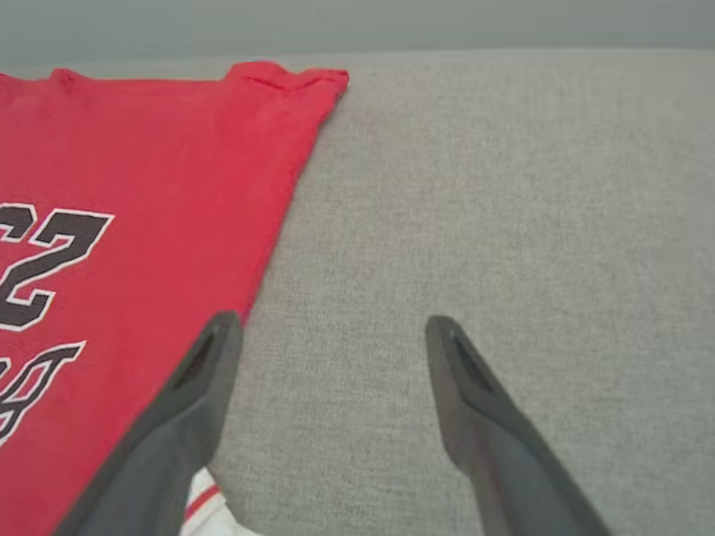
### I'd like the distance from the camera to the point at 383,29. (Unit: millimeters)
The point at 383,29 sits about 559 millimeters away.

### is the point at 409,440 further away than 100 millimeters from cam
Yes.

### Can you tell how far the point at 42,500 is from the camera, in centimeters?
About 17.4 centimeters.

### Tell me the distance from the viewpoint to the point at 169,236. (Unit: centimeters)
It's 26.1 centimeters away.

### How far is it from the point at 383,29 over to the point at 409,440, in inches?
That's roughly 19.7 inches.

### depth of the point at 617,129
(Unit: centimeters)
That's 30.5 centimeters.

